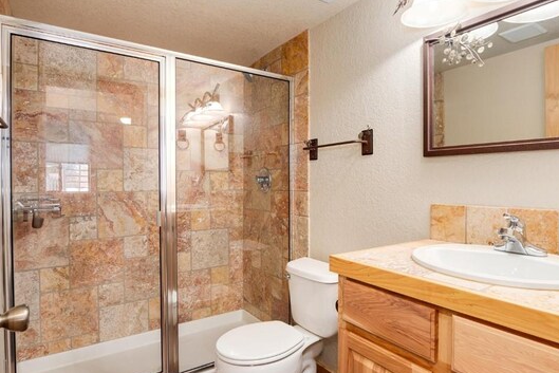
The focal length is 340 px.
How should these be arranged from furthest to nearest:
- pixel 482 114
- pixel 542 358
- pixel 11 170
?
pixel 11 170 > pixel 482 114 > pixel 542 358

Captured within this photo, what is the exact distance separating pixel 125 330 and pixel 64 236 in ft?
2.50

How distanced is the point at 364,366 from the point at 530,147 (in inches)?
37.1

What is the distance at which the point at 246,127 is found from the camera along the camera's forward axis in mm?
2663

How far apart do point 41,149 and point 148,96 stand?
27.1 inches

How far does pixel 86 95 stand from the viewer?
2.27m

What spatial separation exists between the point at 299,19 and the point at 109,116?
1398 mm

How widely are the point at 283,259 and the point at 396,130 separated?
127 centimetres

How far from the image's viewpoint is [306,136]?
225 cm

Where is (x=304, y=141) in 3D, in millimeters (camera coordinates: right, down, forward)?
(175, -305, 2270)

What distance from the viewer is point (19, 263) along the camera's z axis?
2.11 m

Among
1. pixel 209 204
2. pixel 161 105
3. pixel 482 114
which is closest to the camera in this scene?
pixel 482 114

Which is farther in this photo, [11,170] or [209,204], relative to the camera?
[209,204]

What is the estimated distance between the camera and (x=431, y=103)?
4.75 ft

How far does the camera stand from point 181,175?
2.34 meters

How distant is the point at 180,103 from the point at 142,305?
1.44 meters

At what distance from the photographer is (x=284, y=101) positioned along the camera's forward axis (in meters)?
2.42

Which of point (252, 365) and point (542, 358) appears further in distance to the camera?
point (252, 365)

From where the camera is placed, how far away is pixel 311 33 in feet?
7.22

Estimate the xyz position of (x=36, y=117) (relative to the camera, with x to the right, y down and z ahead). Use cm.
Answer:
(-142, -40, 210)

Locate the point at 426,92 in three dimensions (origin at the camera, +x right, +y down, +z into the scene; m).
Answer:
(0.65, -0.42, 1.46)

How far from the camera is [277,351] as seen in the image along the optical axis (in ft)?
5.09

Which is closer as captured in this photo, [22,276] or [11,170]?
[11,170]
